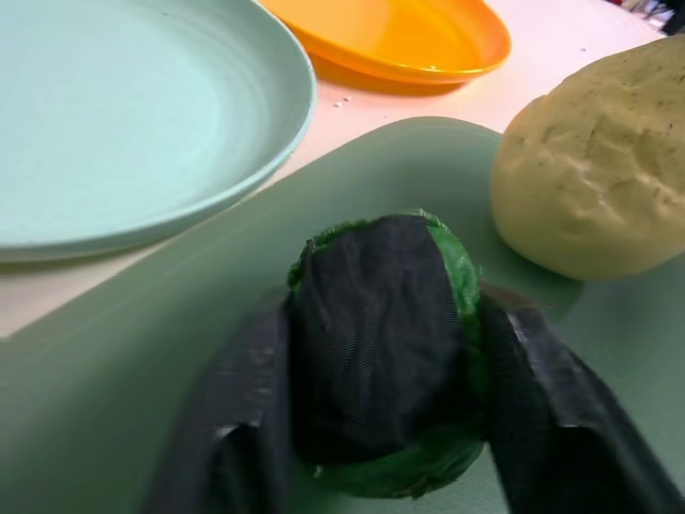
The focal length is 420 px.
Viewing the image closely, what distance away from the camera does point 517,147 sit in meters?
0.140

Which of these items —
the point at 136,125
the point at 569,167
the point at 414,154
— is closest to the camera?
the point at 569,167

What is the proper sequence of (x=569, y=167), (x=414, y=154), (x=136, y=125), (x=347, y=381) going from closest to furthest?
1. (x=347, y=381)
2. (x=569, y=167)
3. (x=136, y=125)
4. (x=414, y=154)

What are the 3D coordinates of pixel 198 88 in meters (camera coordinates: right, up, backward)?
(-0.063, 0.075, -0.184)

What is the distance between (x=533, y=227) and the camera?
141mm

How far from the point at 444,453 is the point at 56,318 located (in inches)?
3.93

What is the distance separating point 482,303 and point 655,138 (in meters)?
0.078

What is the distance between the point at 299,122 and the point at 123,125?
6.6 cm

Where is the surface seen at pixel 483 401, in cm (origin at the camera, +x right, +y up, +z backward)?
(2.7, -2.8, -8.1)

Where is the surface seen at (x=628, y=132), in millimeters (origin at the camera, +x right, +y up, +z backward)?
(81, 36, -118)

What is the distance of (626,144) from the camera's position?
4.69 inches

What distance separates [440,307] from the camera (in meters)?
0.080

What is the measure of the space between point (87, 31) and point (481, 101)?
211 mm

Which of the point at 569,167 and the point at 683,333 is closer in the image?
the point at 569,167

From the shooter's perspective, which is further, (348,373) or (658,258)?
(658,258)

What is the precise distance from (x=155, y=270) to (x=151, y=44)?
5.06 inches

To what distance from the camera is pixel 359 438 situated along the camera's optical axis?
73 mm

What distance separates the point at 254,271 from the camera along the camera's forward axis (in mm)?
133

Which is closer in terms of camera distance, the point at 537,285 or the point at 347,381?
the point at 347,381

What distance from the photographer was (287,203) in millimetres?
156

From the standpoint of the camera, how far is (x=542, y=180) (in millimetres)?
132

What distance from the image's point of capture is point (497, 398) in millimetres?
79

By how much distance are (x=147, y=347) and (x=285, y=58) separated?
0.142 meters
